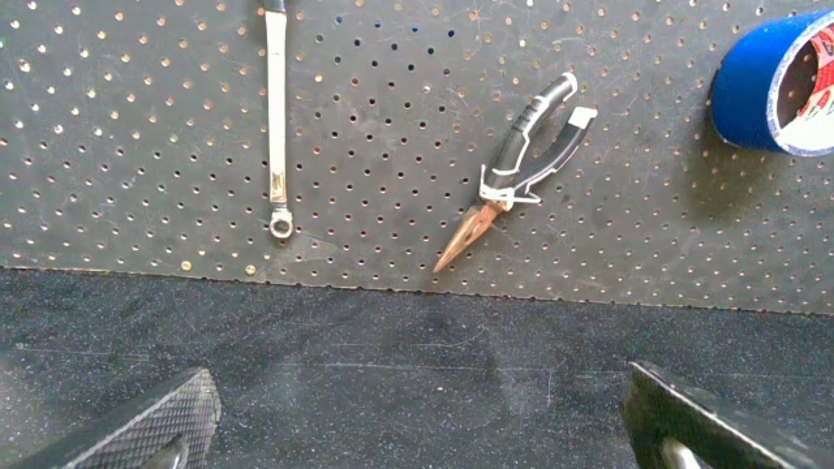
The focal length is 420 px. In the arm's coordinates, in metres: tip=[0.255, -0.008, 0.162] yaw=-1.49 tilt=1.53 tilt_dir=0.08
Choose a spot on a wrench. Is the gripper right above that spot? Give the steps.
Wrench: at (275, 117)
Where the gripper would land: below the picture
Gap right in the picture ≈ -0.106 m
Gap up in the picture ≈ 0.241 m
Picture right, in the arm's axes = (cos(yaw), sin(yaw)) = (cos(-1.49), sin(-1.49)) = (0.081, -0.997)
Picture up, in the arm's axes = (-sin(yaw), cos(yaw)) = (0.997, 0.081)
Move = gap right · picture right + gap up · picture up = -0.106 · (0.081, -0.997) + 0.241 · (0.997, 0.081) = (0.232, 0.125) m
New position = tip + move = (0.255, -0.008) + (0.232, 0.125) = (0.487, 0.117) m
Distance to move = √(0.232² + 0.125²) = 0.264 m
Lined up (within 0.02 m)? 0.264 ≥ 0.02, so no
